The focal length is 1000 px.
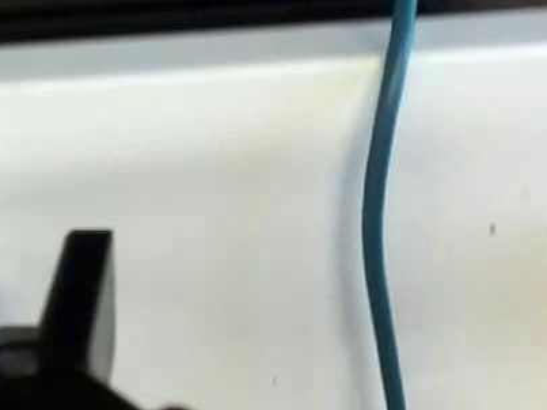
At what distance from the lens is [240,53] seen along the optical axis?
36.6cm

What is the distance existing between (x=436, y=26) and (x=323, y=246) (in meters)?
0.101

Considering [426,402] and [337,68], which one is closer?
[337,68]

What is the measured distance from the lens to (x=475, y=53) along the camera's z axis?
0.385m

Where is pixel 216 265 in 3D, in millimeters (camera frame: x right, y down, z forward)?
(-24, 25, 410)

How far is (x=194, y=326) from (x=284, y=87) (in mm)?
113

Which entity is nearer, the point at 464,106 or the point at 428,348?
the point at 464,106

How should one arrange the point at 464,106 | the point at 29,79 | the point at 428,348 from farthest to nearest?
1. the point at 428,348
2. the point at 464,106
3. the point at 29,79

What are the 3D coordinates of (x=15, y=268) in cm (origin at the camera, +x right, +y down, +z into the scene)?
(-10.2, 2.5, 38.8)

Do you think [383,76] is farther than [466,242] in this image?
No

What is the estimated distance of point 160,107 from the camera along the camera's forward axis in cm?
36.9

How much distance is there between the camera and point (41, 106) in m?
0.358

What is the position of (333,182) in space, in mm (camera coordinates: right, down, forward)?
(23, -9, 404)

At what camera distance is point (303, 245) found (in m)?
0.415

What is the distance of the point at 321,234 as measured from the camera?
0.415m

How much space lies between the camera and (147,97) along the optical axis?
1.201 feet

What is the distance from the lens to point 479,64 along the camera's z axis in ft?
1.273

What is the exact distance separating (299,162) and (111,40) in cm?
8.9

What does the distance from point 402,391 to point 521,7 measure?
16.6 centimetres

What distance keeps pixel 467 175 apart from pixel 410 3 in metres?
0.088

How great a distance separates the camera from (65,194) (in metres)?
0.377

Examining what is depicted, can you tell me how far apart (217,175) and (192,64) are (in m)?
0.049

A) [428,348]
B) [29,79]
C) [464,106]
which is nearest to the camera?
[29,79]
